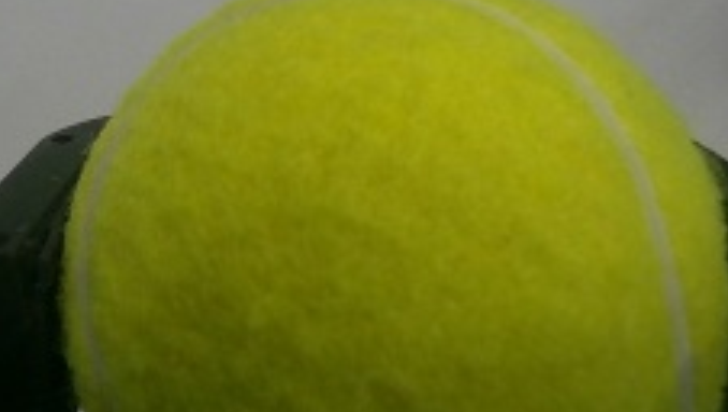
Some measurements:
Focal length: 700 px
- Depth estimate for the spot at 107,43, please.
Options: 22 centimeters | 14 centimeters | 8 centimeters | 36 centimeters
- 22 centimeters
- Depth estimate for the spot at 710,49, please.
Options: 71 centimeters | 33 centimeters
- 33 centimeters
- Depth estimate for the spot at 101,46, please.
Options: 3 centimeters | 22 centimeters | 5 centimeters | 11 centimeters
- 22 centimeters
